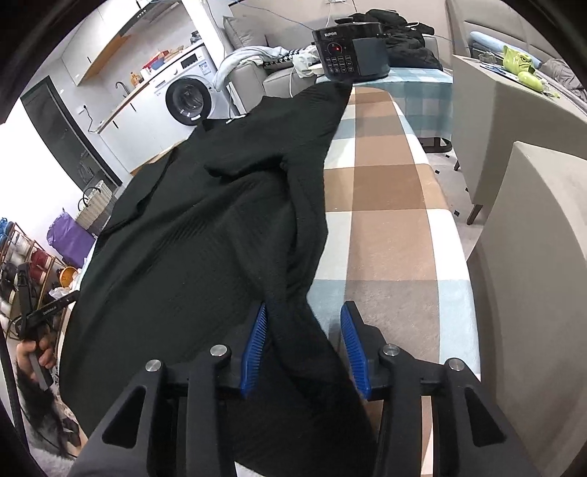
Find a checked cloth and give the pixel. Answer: (385, 219)
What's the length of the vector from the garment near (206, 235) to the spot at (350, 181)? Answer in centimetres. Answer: 15.9
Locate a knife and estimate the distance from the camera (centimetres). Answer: knife not found
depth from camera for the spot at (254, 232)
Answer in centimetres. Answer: 18.5
